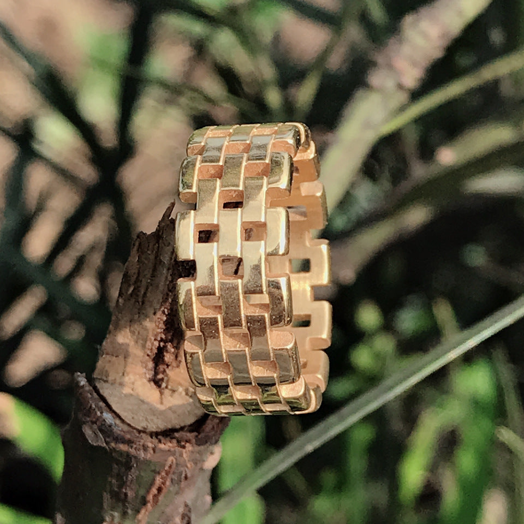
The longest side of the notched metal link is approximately 2.2cm.
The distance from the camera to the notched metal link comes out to 5.7cm.
